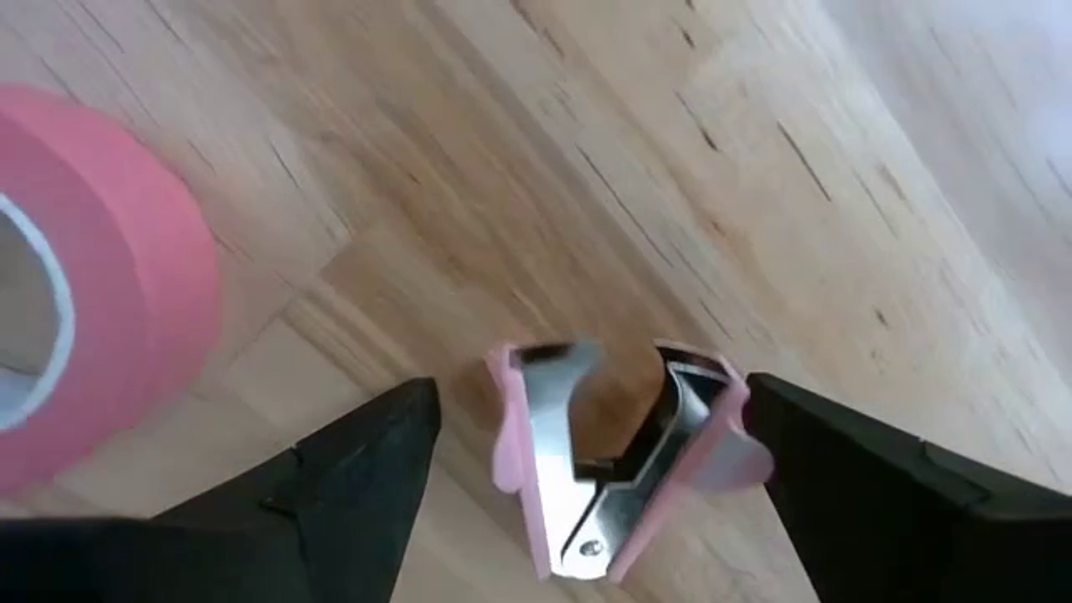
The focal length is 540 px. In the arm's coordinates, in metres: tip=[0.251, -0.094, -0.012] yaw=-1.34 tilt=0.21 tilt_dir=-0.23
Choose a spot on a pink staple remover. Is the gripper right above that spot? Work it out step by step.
Pink staple remover: at (613, 466)
Going straight down, the gripper lands at: (592, 382)
Gap right in the image: about 0.002 m
Gap up in the image: about -0.013 m
Image right, in the arm's axes = (cos(yaw), sin(yaw)) = (cos(-1.34), sin(-1.34)) = (0.229, -0.973)
Image up, in the arm's axes = (-sin(yaw), cos(yaw)) = (0.973, 0.229)
Move = gap right * image right + gap up * image up = 0.002 * (0.229, -0.973) + (-0.013) * (0.973, 0.229) = (-0.012, -0.005) m
Goal = tip + move = (0.251, -0.094) + (-0.012, -0.005) = (0.239, -0.099) m
Length of the move = sqrt((-0.012)^2 + (-0.005)^2) = 0.013 m
Lined up (within 0.02 m)? 0.013 < 0.02, so yes
